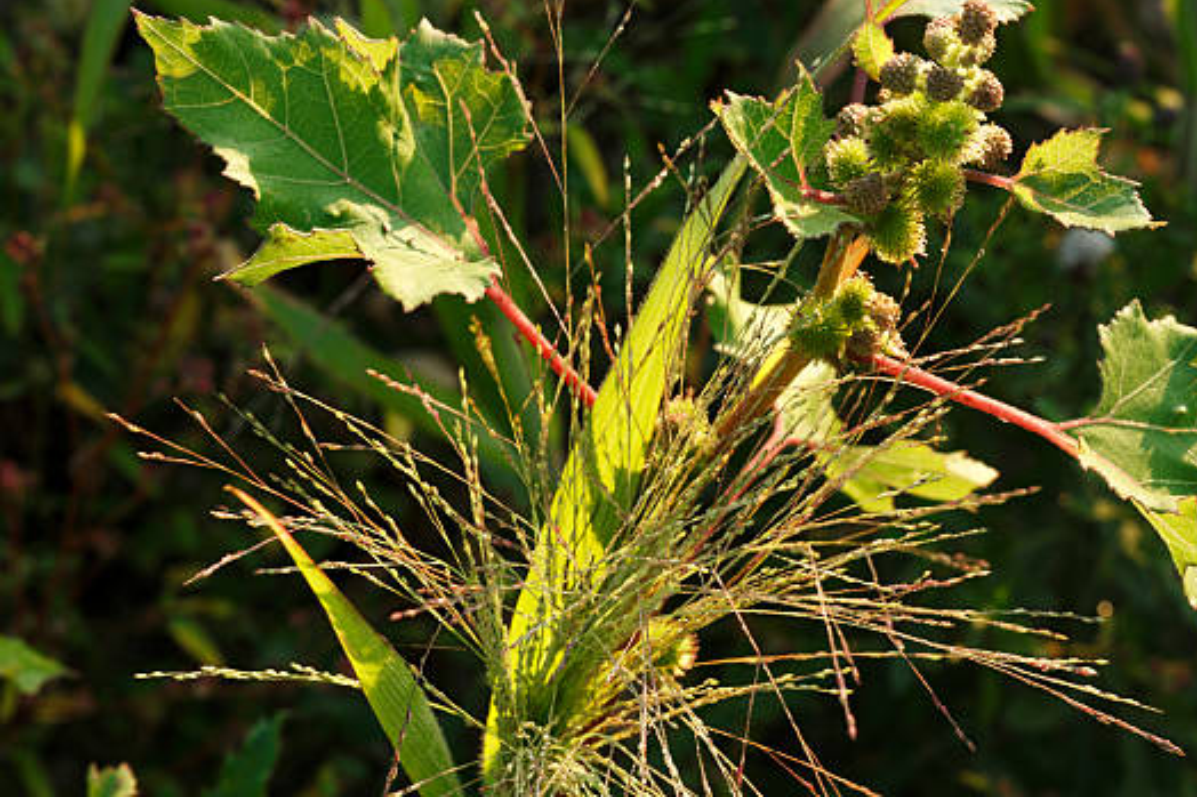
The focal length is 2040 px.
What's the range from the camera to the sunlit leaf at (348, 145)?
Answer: The sunlit leaf at (348, 145) sits about 558 millimeters away.
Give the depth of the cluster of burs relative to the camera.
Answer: 542 millimeters from the camera.
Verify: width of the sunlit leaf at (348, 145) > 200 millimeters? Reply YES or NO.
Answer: NO.
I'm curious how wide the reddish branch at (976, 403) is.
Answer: 4 millimeters, roughly.
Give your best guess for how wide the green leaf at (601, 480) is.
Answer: Close to 21 millimeters.
